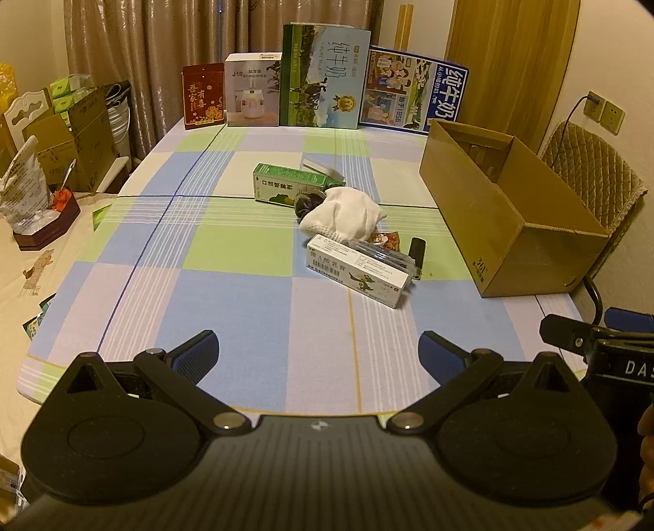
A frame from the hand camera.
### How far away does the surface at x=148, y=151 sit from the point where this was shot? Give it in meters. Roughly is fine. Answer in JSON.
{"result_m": 1.54}

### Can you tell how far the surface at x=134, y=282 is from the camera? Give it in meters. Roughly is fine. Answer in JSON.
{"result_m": 0.35}

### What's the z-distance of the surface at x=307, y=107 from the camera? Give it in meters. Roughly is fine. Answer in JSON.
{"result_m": 0.69}

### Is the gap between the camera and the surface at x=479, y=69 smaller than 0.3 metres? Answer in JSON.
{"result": false}

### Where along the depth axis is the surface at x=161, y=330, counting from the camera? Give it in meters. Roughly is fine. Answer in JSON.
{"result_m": 0.31}

